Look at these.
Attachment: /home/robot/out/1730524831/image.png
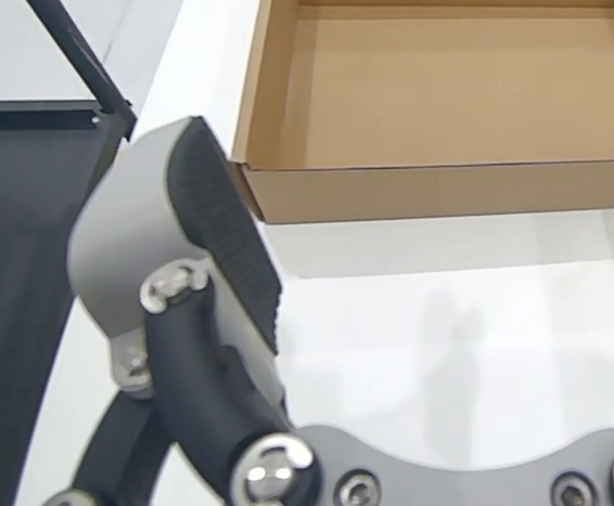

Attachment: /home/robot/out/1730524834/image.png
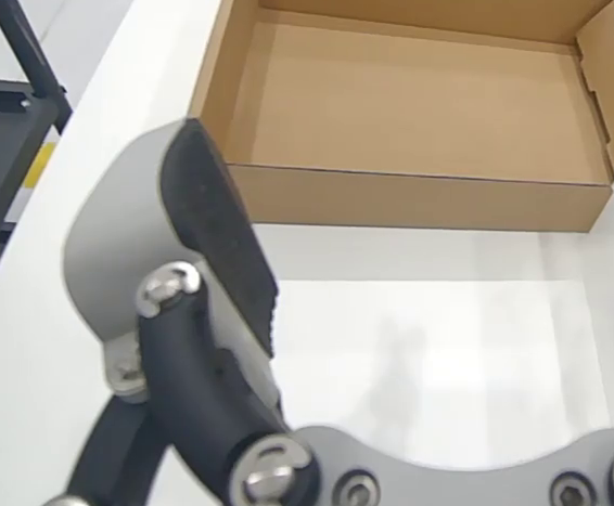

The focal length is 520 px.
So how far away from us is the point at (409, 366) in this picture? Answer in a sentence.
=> I'd say 30.7cm.
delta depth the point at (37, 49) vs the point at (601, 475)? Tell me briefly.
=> By about 49.8cm.
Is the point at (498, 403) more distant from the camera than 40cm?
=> No
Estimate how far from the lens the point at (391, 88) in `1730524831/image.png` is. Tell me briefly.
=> Approximately 37.6cm.
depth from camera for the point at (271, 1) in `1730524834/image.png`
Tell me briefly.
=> Maybe 41.6cm.
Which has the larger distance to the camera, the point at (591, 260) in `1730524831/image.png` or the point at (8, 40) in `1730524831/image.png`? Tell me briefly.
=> The point at (8, 40) in `1730524831/image.png`, by depth.
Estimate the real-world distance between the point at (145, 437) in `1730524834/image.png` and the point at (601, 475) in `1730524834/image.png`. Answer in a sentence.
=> It's about 6.9cm.
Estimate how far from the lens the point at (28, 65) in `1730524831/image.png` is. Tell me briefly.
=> Depth: 125.1cm.
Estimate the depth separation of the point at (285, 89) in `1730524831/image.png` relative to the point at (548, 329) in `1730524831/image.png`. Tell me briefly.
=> Just about 9.4cm.
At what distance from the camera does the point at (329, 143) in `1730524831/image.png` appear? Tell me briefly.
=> Depth: 36.3cm.
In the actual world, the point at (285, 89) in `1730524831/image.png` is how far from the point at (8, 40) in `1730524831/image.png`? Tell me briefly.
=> About 118.3cm apart.
